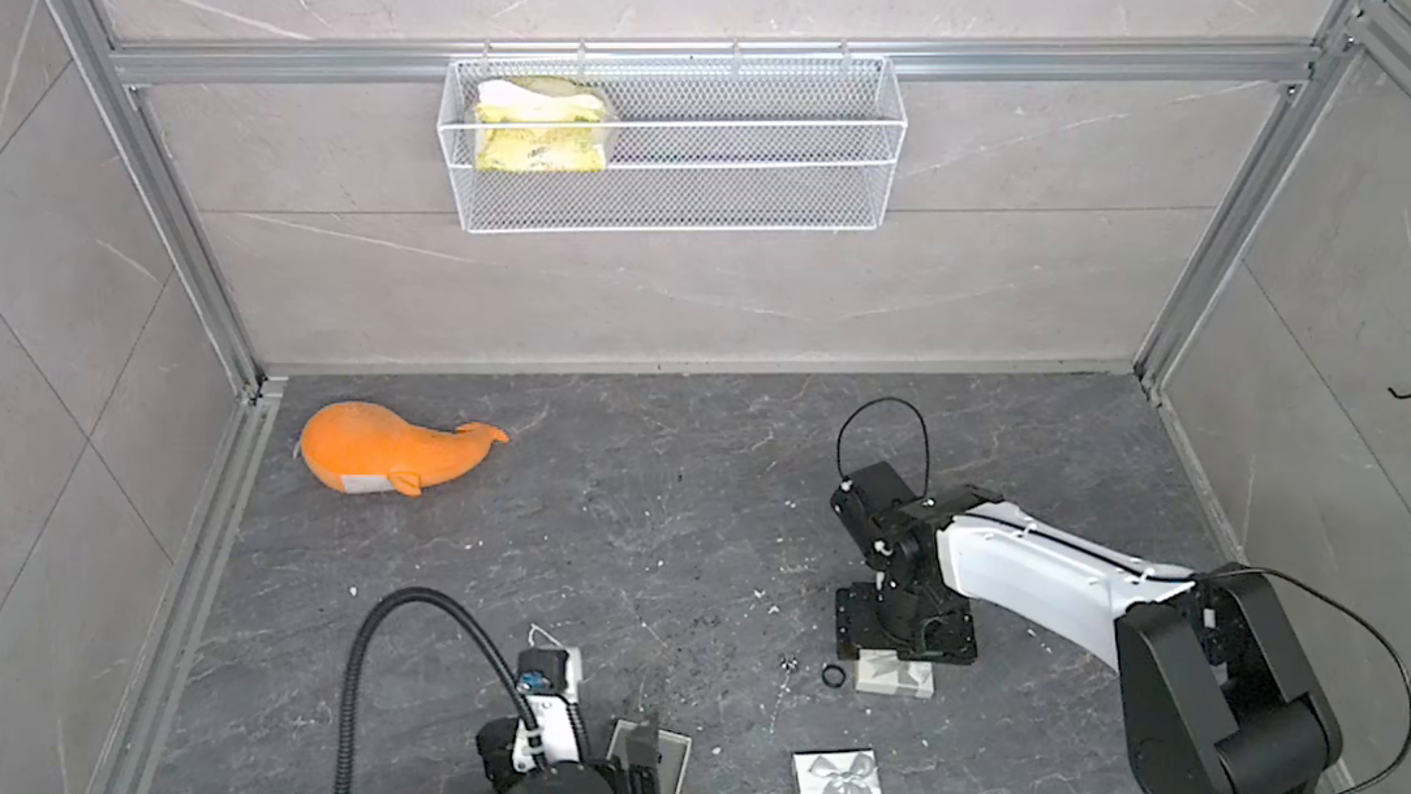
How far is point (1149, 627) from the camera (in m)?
0.511
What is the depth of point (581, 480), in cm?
111.7
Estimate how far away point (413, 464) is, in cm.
106.7
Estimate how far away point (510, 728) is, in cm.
74.2
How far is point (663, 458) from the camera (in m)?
1.134
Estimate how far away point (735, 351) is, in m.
1.249
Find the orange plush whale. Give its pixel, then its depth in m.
(365, 449), 1.056 m
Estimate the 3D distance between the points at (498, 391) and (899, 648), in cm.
60.3
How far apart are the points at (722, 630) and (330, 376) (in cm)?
61.6
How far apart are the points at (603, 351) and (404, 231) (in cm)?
29.4
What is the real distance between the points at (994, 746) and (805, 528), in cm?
29.9
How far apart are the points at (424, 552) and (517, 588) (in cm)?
12.0
